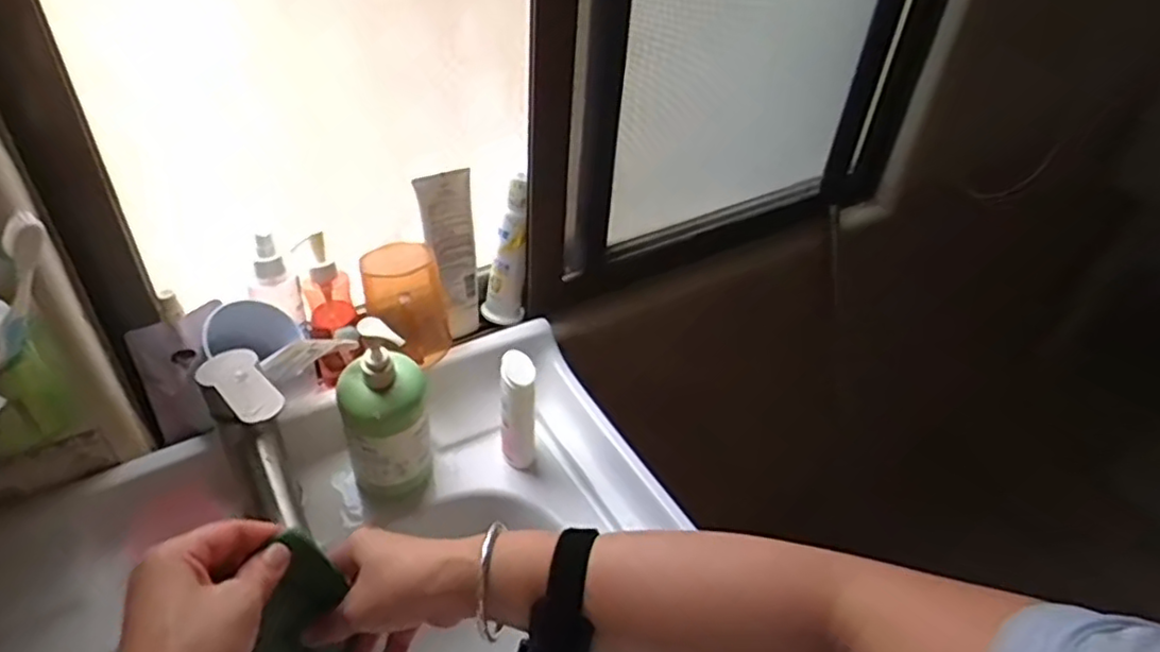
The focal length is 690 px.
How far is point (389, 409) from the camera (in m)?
0.551
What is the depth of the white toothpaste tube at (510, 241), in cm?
72.5
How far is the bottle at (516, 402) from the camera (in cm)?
62.1
